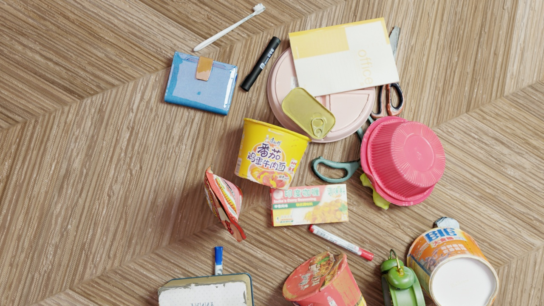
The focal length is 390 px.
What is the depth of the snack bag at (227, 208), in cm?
68.9
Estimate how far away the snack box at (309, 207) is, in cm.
79.6
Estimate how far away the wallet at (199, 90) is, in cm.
79.2
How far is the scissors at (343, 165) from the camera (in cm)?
82.2
